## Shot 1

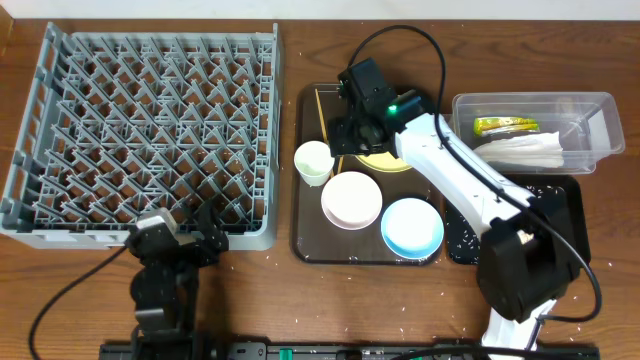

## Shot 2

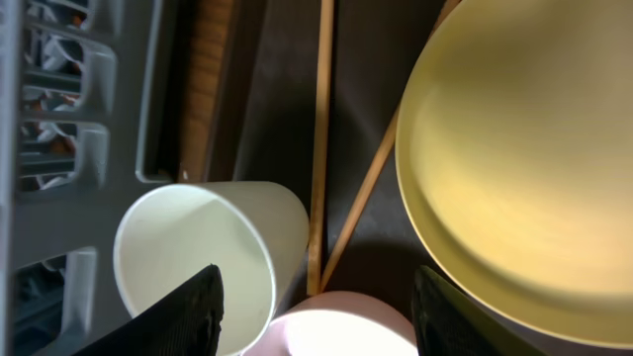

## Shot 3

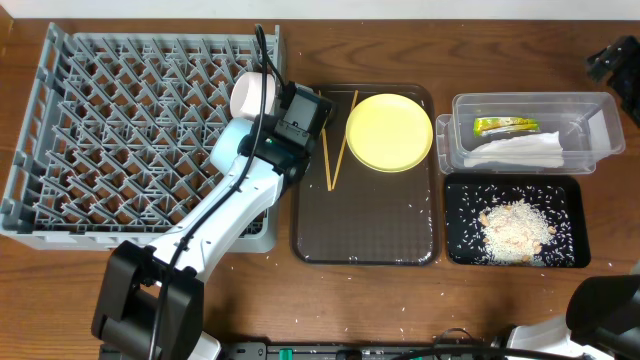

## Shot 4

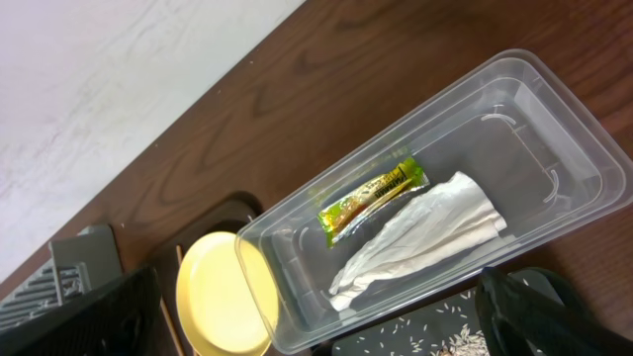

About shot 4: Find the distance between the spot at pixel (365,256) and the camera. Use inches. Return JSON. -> {"answer_in": 13.5}
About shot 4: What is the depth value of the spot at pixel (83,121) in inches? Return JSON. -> {"answer_in": 18.7}
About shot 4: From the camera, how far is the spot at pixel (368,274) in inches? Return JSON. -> {"answer_in": 13.7}
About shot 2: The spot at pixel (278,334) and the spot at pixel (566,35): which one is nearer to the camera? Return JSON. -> {"answer": "spot at pixel (566,35)"}
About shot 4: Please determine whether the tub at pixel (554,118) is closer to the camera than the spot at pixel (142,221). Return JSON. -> {"answer": true}
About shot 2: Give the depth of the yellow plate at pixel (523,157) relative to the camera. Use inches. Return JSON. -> {"answer_in": 7.0}
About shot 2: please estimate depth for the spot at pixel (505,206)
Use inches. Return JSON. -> {"answer_in": 7.1}
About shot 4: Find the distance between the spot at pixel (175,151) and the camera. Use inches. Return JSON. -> {"answer_in": 21.8}
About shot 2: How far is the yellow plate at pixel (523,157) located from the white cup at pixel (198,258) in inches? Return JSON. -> {"answer_in": 7.6}
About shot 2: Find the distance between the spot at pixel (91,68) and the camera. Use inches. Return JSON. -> {"answer_in": 6.3}
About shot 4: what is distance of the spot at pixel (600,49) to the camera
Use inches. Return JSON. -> {"answer_in": 11.6}
